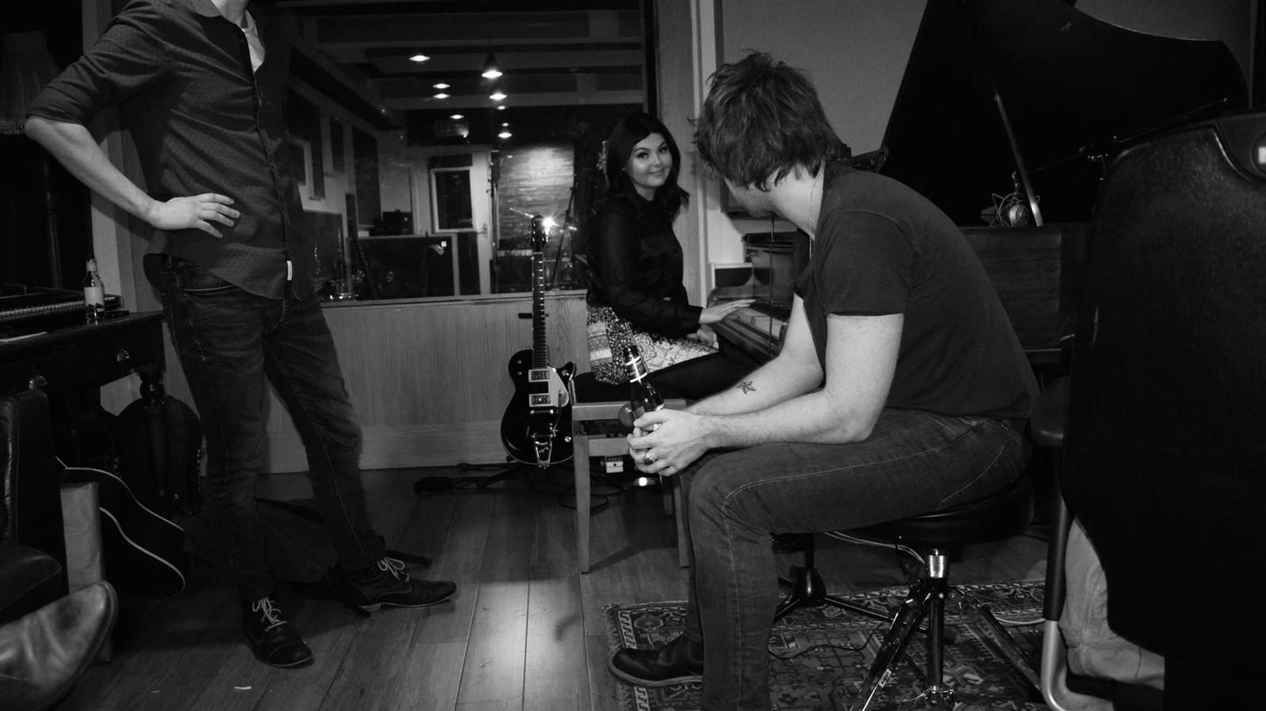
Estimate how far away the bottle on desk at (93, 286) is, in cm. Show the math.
Edges: (90, 257), (97, 323)
Actual size: about 20.7 cm
Size in pixels = sqrt((97 - 90)^2 + (323 - 257)^2) = 66 px
Focal length: about 940 px
Depth = focal length * actual size / size in pixels = 940 * 20.7 / 66 = 294.8 cm
